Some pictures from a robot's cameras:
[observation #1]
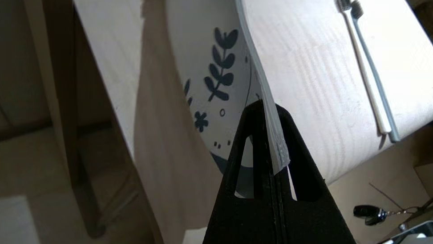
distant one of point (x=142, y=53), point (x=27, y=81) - point (x=27, y=81)
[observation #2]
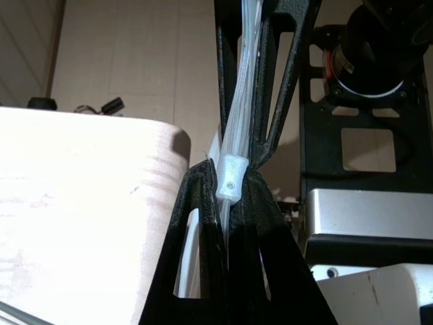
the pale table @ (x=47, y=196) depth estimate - 34 cm
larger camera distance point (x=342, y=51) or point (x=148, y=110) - point (x=148, y=110)
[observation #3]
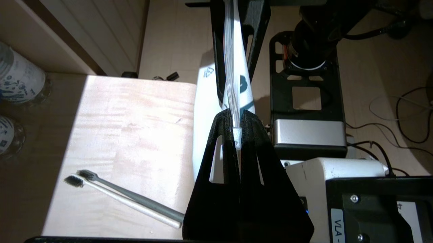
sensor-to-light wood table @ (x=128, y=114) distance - 35 cm
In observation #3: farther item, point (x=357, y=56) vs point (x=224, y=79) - point (x=357, y=56)
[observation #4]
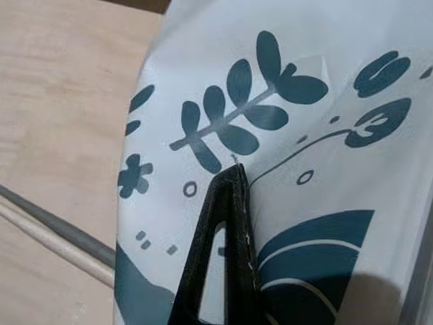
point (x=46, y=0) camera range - 38 cm
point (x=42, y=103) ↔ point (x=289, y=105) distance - 26 cm
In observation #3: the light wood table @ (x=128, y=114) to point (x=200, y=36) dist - 106 cm
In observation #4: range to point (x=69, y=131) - 34 cm
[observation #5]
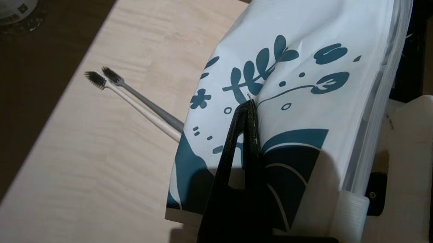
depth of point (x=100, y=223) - 28 cm
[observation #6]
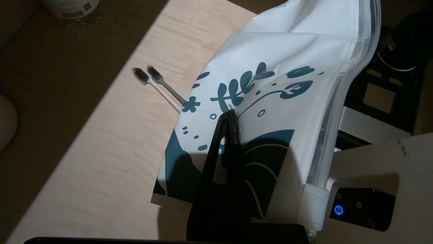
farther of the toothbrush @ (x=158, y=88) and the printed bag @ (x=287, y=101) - the toothbrush
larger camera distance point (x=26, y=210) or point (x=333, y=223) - point (x=333, y=223)
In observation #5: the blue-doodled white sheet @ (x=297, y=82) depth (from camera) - 10 cm
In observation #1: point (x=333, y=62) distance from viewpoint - 28 cm
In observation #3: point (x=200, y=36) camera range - 129 cm
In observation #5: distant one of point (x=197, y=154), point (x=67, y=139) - point (x=67, y=139)
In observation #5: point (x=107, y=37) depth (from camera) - 34 cm
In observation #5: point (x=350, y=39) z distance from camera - 10 cm
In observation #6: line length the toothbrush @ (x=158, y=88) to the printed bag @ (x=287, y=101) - 23 cm
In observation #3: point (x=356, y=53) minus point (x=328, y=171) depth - 106 cm
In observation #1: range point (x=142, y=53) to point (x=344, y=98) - 19 cm
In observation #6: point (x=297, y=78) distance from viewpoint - 10 cm
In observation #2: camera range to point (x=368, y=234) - 44 cm
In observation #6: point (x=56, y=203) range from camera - 25 cm
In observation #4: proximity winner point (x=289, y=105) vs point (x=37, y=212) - point (x=289, y=105)
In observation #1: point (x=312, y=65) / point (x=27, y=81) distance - 61 cm
